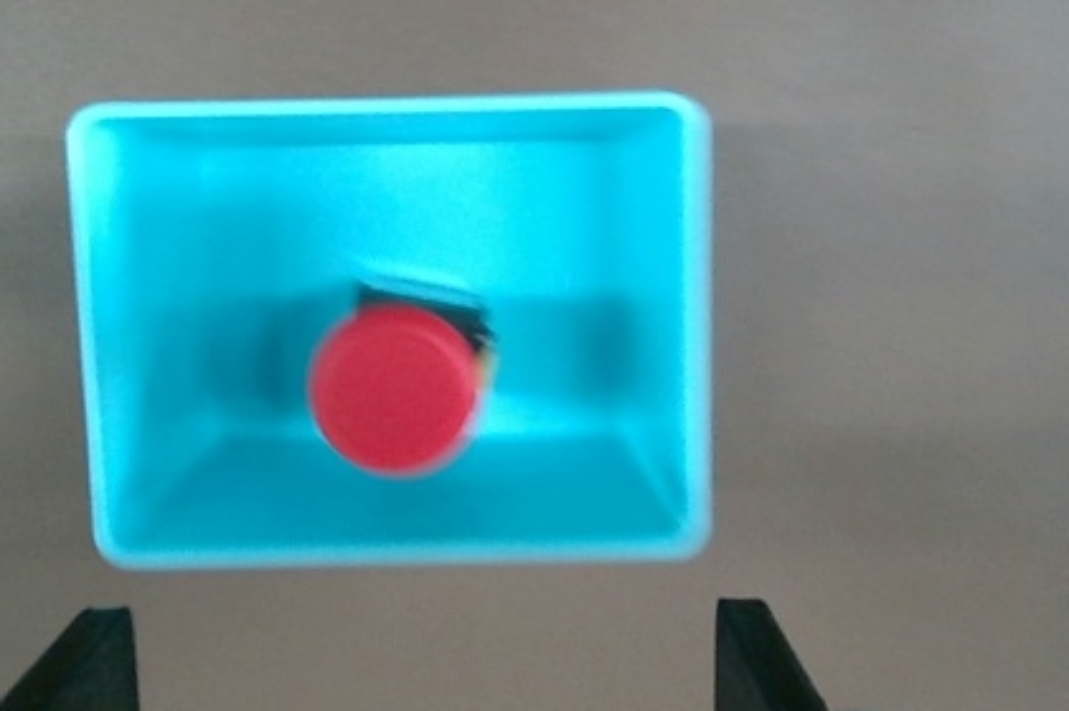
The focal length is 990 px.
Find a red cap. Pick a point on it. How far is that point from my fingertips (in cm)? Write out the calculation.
Where the fingertips would meet: pixel (431, 626), depth ≈ 16.4 cm
Red cap: pixel (392, 372), depth ≈ 22.0 cm
Ahead = object depth - fingertip depth = 22.0 - 16.4 = 5.6 cm
Right of the fingertips ≈ -1.2 cm
Down from the fingertips ≈ -3.6 cm
Straight-line distance = √(ahead² + right² + down²) = √(5.6² + (-1.2)² + (-3.6)²) = 6.8 cm
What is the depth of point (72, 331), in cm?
29.7
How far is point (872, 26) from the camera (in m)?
0.288
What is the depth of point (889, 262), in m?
0.295
